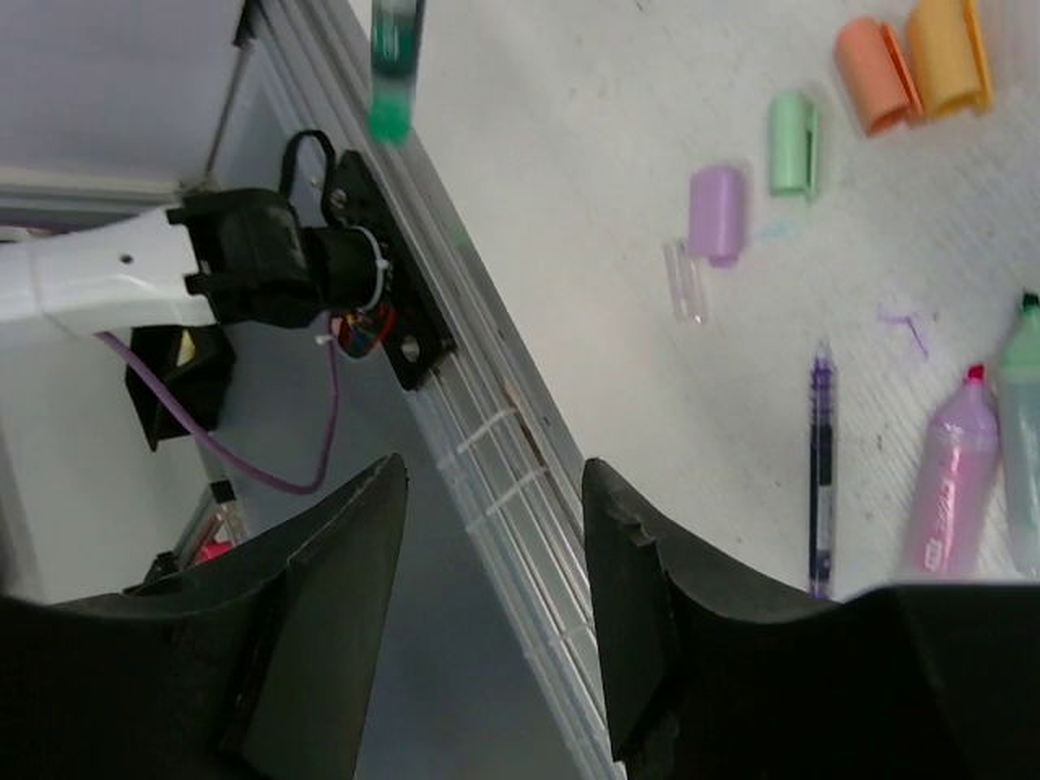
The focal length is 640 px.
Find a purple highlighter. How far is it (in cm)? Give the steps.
Location: (717, 187)
Edge pixels: (690, 213), (745, 217)
Size in the image = sqrt((745 - 690)^2 + (217 - 213)^2) = 55 px
Actual size ≈ 2.6 cm
Depth = focal length * actual size / size in the image = 640 * 2.6 / 55 = 30.3 cm
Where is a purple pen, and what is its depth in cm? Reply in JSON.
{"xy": [821, 426], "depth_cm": 28.3}
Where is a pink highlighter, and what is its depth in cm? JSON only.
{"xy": [962, 446], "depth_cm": 23.9}
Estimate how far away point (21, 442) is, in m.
2.074
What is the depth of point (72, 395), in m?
2.033
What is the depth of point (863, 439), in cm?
27.7
